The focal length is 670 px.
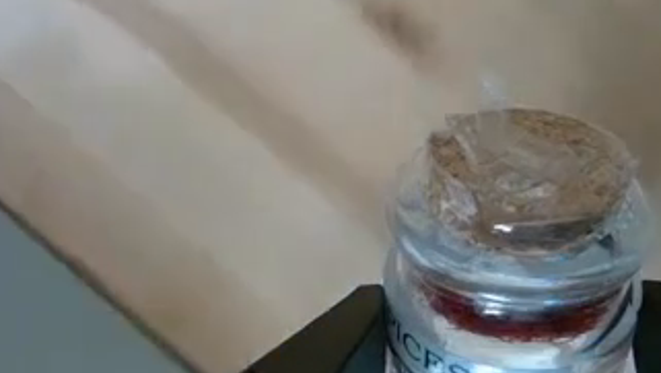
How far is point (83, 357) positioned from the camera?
211 mm

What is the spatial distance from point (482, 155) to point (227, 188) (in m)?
0.102

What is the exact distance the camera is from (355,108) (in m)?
0.152

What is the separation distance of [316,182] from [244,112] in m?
0.025

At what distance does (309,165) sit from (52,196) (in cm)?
10.0

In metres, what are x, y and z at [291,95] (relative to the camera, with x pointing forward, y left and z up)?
(0.160, 0.008, 0.021)

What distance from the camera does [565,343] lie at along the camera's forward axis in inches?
3.38

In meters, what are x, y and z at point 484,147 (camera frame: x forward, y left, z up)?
(0.095, -0.023, 0.006)

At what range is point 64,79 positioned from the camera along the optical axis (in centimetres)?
19.8

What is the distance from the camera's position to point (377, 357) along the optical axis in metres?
0.092

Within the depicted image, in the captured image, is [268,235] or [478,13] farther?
[268,235]

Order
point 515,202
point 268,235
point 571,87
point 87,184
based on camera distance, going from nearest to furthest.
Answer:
point 515,202
point 571,87
point 268,235
point 87,184

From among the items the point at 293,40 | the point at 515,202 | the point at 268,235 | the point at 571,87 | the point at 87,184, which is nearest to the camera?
the point at 515,202

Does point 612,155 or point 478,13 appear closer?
point 612,155

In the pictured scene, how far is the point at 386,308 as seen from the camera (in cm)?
9.7

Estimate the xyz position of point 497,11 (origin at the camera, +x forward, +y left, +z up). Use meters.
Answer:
(0.126, -0.032, 0.034)

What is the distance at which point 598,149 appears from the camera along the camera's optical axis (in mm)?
92

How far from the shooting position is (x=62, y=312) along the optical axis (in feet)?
0.718

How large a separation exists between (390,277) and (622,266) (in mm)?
34

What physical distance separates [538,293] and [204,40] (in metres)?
0.112

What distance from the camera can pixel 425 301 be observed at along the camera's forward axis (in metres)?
0.091

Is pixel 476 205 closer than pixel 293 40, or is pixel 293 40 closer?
pixel 476 205

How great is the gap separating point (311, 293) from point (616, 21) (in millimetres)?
107
